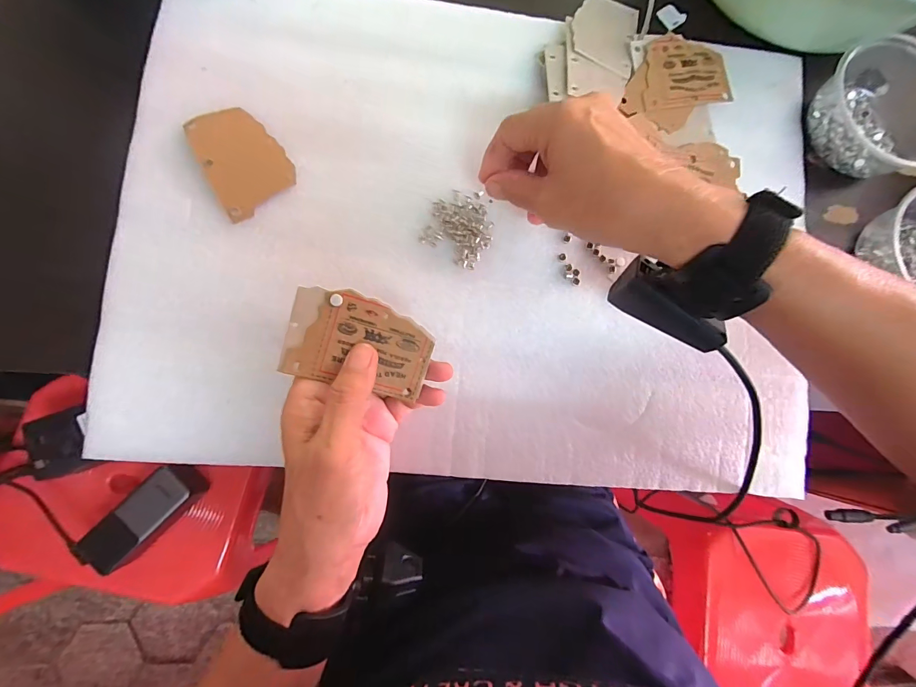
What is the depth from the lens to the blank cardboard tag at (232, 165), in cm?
27.8
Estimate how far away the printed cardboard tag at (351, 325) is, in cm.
23.2
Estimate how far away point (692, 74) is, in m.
0.310
